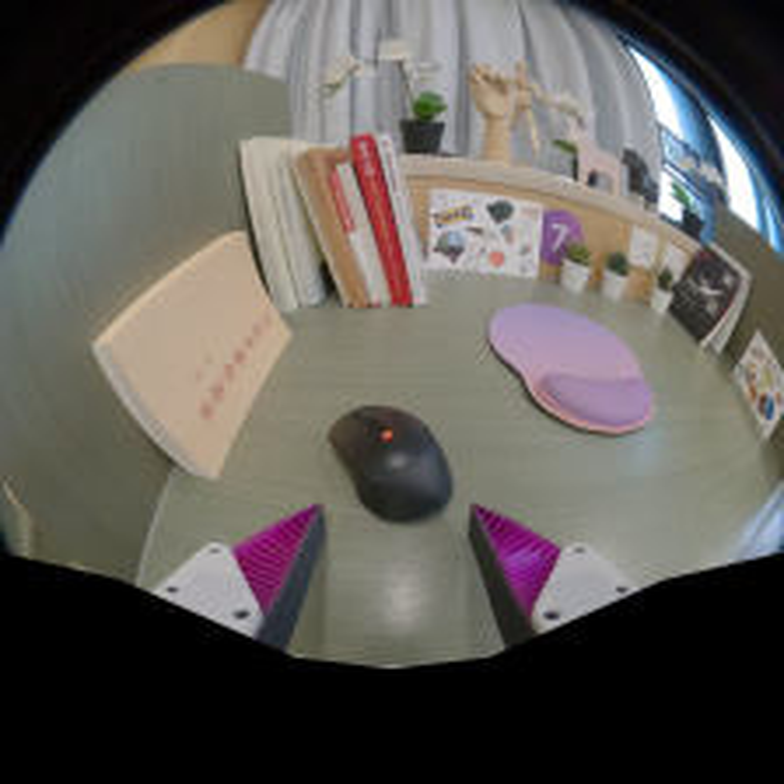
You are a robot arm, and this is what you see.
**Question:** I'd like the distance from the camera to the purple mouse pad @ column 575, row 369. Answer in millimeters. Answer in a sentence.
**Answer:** The distance between the camera and the purple mouse pad @ column 575, row 369 comes out to 313 mm.

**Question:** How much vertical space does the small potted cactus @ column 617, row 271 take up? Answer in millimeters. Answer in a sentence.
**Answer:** In this pose, the height of the small potted cactus @ column 617, row 271 is 89 mm.

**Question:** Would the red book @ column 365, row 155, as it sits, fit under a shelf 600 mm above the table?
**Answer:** Yes.

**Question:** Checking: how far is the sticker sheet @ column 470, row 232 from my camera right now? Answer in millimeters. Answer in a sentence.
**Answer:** The sticker sheet @ column 470, row 232 appears at a camera distance of 482 mm.

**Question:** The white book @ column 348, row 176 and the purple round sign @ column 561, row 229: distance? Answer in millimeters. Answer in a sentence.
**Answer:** The vector from the white book @ column 348, row 176 to the purple round sign @ column 561, row 229 has a length of 411 mm.

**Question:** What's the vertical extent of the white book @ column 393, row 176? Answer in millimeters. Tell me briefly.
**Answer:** The white book @ column 393, row 176 stands 224 mm high.

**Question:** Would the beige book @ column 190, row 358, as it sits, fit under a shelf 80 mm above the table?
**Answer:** No.

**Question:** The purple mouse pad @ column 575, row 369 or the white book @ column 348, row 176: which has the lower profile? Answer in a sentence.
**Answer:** Of the purple mouse pad @ column 575, row 369 and the white book @ column 348, row 176, the purple mouse pad is less tall.

